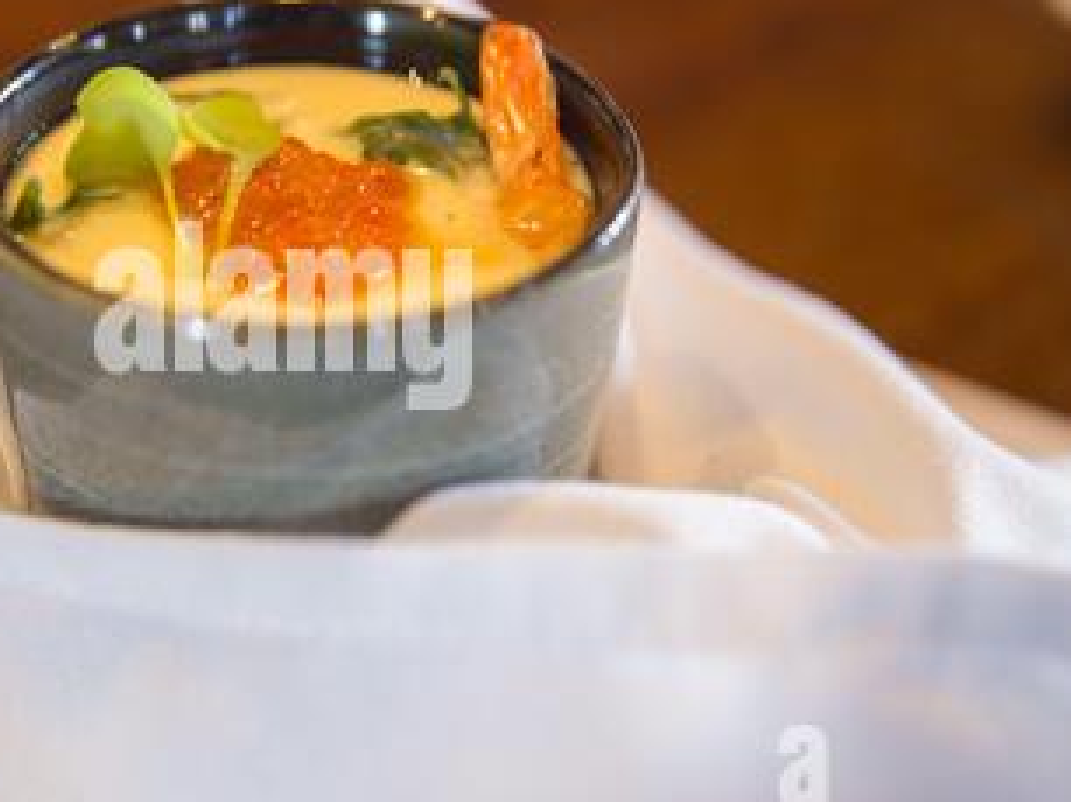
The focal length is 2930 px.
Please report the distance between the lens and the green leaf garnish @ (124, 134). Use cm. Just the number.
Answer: 39.1
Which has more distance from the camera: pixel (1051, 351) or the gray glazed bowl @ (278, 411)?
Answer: pixel (1051, 351)
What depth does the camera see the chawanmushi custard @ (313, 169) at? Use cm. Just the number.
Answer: 39.4
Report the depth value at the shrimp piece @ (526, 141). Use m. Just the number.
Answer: 0.401
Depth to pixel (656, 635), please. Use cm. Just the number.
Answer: 36.4
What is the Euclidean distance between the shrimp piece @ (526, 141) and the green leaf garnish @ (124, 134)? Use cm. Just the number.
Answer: 5.5
